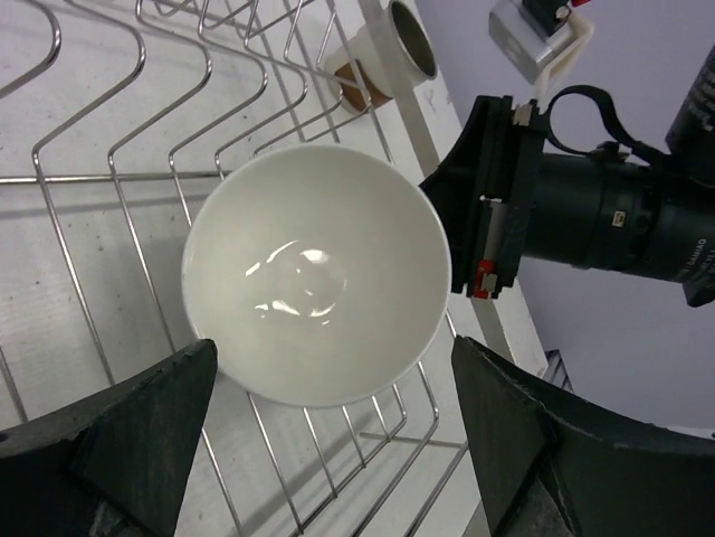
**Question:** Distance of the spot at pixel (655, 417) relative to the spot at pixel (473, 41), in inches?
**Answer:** 26.1 in

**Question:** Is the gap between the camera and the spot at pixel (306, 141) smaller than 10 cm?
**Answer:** no

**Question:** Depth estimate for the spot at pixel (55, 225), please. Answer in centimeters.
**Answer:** 19.5 cm

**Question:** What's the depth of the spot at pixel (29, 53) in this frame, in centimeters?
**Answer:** 20.9 cm

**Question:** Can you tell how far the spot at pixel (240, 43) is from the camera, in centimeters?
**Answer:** 33.4 cm

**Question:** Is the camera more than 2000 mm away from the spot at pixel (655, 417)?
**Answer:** no

